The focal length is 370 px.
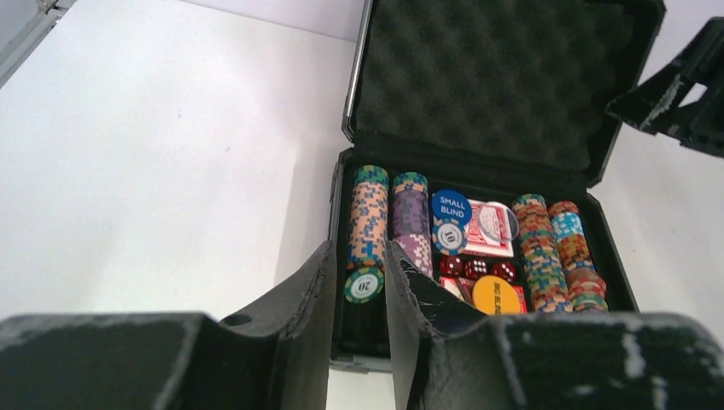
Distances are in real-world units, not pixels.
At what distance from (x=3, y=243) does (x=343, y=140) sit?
1.111 ft

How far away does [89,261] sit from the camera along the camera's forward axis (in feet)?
1.043

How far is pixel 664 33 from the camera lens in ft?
1.778

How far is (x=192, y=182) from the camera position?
381 millimetres

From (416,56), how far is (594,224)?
286mm

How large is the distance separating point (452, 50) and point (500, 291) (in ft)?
0.824

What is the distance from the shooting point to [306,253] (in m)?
0.371

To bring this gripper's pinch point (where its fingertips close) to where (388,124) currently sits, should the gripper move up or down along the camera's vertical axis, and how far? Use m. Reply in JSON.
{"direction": "up", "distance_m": 0.107}

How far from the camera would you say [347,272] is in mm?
334

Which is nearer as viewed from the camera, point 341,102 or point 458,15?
point 458,15

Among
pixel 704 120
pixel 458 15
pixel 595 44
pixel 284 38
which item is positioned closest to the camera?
pixel 704 120

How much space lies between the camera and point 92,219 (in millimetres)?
337

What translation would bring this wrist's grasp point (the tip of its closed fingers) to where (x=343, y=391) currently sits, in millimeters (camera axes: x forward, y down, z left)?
(163, 140, 16)

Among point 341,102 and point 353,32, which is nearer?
point 341,102

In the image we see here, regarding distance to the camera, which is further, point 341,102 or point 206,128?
point 341,102

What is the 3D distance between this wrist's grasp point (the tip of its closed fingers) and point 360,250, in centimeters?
19.1

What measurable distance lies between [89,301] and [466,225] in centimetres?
36.1

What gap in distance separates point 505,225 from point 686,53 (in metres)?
0.219

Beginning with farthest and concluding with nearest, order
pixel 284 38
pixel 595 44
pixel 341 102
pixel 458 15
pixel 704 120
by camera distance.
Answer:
pixel 284 38 > pixel 341 102 > pixel 595 44 > pixel 458 15 > pixel 704 120

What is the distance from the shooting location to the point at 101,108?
40.1 cm

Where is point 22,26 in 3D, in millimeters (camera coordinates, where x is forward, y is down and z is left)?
(451, -223, 422)

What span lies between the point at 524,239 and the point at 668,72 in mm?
202

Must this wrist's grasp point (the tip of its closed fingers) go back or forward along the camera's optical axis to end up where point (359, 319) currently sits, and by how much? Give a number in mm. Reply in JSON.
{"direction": "forward", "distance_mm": 184}

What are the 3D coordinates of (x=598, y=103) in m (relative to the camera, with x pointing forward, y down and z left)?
(0.421, -0.119, -0.272)

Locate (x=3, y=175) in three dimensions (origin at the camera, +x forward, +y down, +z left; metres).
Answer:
(0.338, -0.029, 0.334)

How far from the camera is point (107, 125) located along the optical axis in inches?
15.41

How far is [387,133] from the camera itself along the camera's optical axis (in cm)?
40.1
